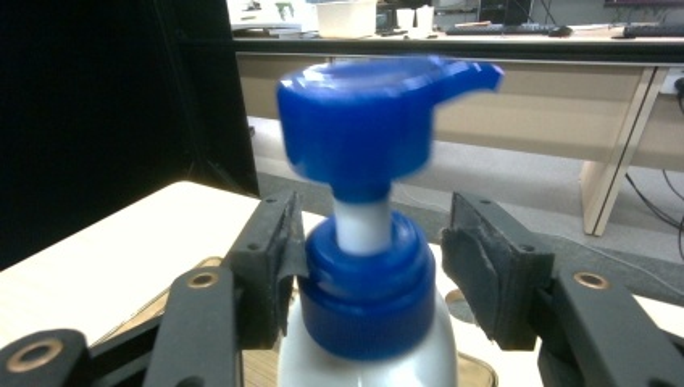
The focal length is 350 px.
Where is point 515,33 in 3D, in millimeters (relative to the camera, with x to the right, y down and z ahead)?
(717, -664, 1426)

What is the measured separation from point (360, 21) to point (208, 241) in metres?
1.433

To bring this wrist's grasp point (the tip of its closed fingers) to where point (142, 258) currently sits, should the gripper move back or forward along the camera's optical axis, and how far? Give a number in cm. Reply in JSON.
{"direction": "forward", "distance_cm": 34.8}

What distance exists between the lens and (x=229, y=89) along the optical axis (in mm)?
1332

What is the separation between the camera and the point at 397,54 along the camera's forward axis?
100.8cm

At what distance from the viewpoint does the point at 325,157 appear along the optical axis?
6.6 cm

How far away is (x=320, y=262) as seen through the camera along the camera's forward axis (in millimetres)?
70

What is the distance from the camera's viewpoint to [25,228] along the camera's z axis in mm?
1122

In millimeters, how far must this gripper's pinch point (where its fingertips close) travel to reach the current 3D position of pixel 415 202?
1683

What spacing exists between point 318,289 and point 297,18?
2.127 m

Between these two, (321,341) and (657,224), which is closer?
(321,341)

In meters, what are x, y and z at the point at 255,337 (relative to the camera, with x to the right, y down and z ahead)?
(-0.018, 0.030, 0.074)

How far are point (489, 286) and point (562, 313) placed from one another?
0.058 feet

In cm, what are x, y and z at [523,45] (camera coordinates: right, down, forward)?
(44.8, -36.4, 85.1)

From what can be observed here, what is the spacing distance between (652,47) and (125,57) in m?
1.560

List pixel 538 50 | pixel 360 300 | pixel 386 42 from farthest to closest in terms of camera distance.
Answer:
pixel 386 42 → pixel 538 50 → pixel 360 300

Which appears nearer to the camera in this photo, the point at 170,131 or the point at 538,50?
the point at 538,50

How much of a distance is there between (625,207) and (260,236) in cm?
202.7

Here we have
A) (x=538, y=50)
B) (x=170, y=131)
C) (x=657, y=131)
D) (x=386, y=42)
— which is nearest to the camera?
(x=538, y=50)

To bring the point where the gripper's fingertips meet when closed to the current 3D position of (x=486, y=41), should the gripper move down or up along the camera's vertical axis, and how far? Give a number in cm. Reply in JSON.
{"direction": "up", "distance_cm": 40.1}

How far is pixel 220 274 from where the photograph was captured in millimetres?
66

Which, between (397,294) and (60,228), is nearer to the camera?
(397,294)

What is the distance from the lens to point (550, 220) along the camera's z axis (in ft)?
5.124

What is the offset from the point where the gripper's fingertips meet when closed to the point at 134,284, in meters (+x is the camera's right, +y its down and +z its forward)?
(-0.257, 0.100, 0.306)

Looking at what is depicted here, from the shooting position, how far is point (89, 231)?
1.715ft

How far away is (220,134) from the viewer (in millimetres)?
1466

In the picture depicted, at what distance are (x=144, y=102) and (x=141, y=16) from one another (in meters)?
0.306
